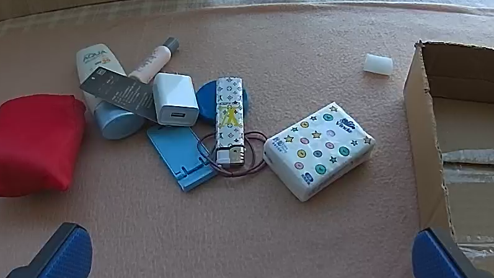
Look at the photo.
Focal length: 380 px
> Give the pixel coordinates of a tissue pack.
column 322, row 148
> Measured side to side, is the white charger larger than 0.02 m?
Yep
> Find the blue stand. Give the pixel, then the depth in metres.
column 180, row 161, 0.320 m
